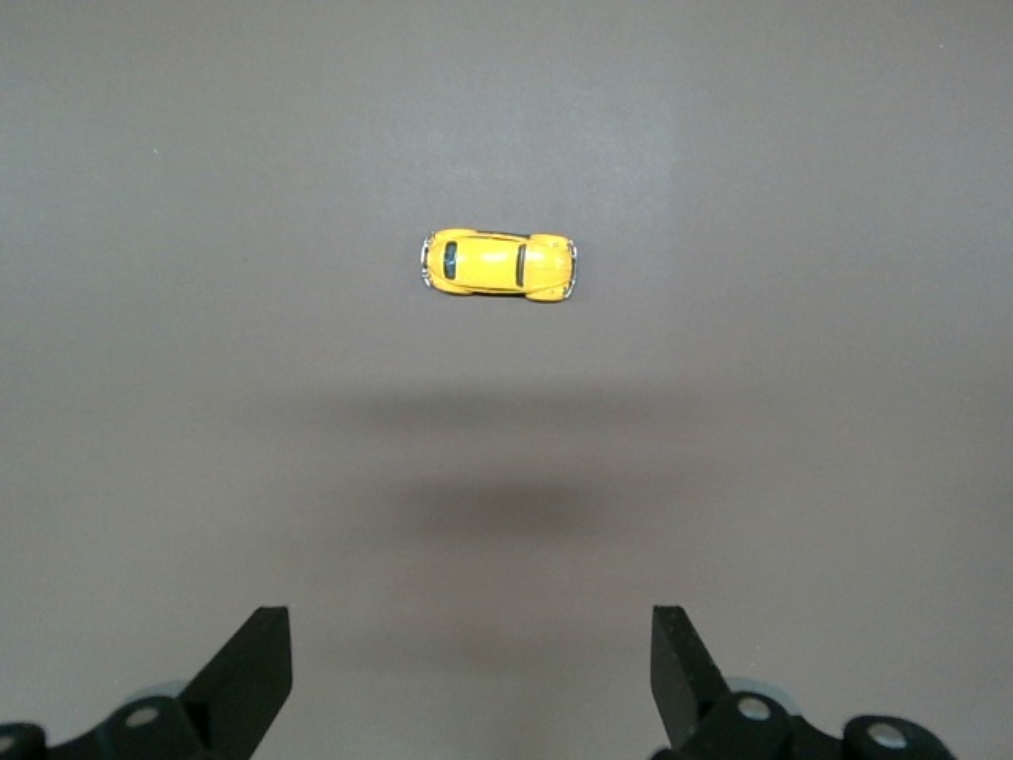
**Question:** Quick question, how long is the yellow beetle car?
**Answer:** 113 millimetres

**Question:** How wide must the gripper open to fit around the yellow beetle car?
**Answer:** 42 millimetres

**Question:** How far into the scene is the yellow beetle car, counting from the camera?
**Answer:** 431 millimetres

